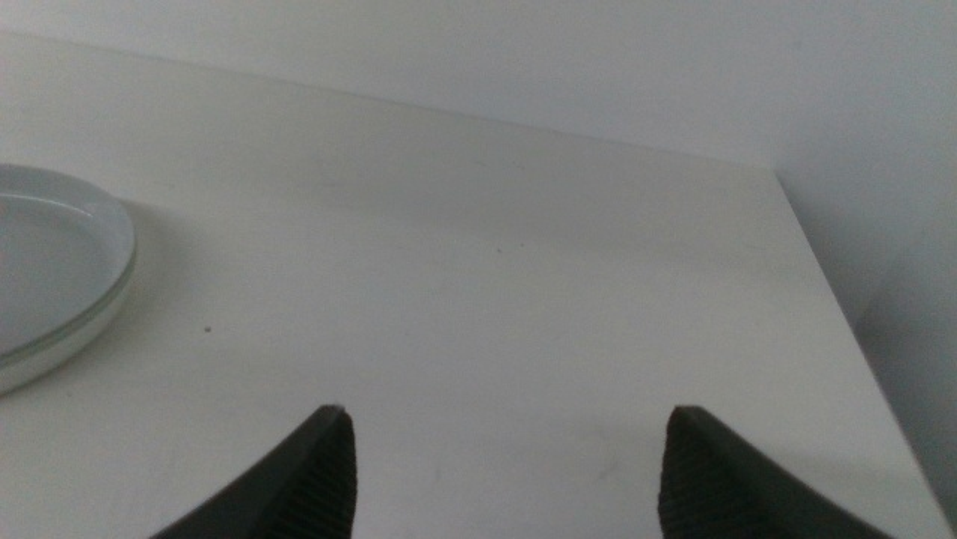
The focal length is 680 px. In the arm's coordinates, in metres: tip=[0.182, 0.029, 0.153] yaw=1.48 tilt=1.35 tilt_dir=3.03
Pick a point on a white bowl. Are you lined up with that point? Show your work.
White bowl: at (68, 237)
Where the gripper would land if lowered straight down: below the image
Gap right in the image ≈ -0.225 m
Gap up in the image ≈ 0.245 m
Image right, in the arm's axes = (cos(yaw), sin(yaw)) = (cos(1.48), sin(1.48)) = (0.091, 0.996)
Image up, in the arm's axes = (-sin(yaw), cos(yaw)) = (-0.996, 0.091)
Move = gap right × image right + gap up × image up = -0.225 × (0.091, 0.996) + 0.245 × (-0.996, 0.091) = (-0.264, -0.202) m
Target = tip + move = (0.182, 0.029) + (-0.264, -0.202) = (-0.082, -0.173) m
Distance to move = √((-0.264)² + (-0.202)²) = 0.332 m
Lined up (within 0.02 m)? 0.332 ≥ 0.02, so no
